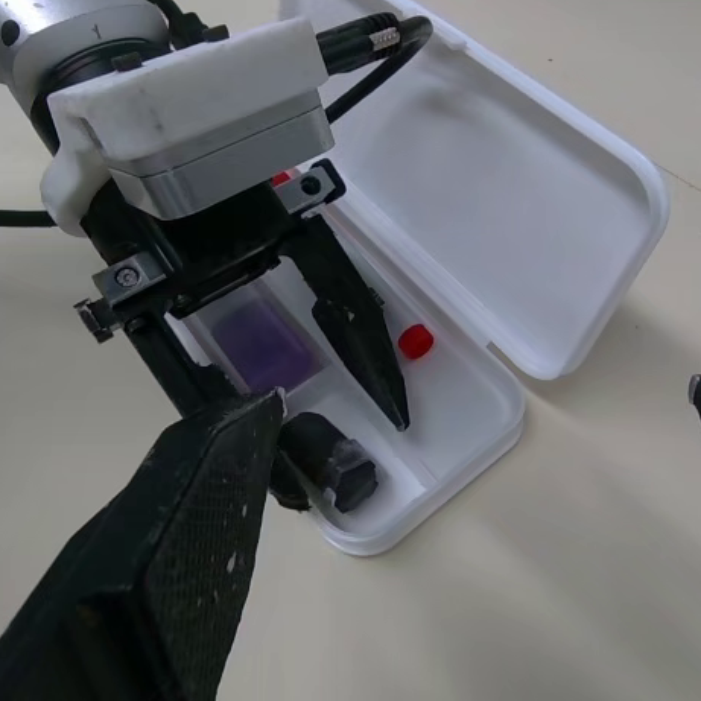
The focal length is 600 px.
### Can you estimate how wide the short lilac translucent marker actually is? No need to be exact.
28 millimeters

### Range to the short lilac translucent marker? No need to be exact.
241 millimeters

